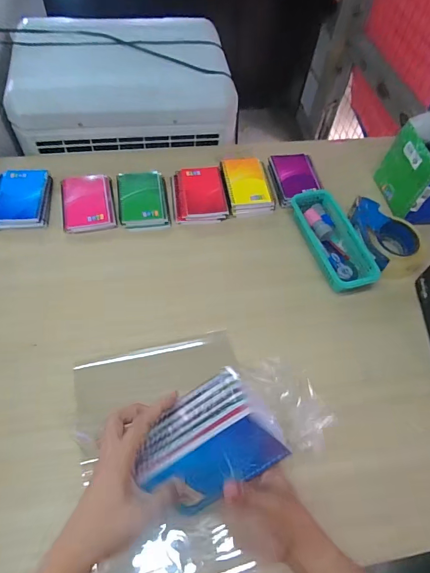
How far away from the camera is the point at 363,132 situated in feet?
6.450

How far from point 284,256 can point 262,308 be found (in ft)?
0.396

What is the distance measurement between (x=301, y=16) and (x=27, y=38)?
189.4 centimetres

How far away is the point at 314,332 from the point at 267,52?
2.133 m

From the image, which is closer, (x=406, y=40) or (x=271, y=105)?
(x=406, y=40)

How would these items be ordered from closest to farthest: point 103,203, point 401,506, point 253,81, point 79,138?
point 401,506
point 103,203
point 79,138
point 253,81

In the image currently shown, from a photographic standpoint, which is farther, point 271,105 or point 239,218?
point 271,105

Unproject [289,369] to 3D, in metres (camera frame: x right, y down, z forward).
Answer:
(0.157, 0.175, 0.800)

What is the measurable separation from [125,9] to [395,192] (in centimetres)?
183.4

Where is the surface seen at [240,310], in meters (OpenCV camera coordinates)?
(0.055, 0.051, 0.830)

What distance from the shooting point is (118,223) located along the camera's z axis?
0.760 m

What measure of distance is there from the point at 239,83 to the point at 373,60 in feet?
2.784

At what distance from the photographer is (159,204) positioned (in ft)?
2.555

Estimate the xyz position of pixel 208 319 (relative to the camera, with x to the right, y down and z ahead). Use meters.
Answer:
(-0.015, 0.071, 0.818)

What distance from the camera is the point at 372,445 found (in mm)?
697

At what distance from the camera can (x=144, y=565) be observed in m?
0.479

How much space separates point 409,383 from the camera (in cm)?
68.1

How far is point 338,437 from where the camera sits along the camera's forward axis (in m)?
0.743

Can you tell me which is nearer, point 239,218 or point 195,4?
point 239,218

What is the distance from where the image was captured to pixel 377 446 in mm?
692

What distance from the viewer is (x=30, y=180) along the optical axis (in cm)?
78.8

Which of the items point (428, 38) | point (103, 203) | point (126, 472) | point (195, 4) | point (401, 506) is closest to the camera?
point (126, 472)

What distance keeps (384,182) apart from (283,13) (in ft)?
6.051
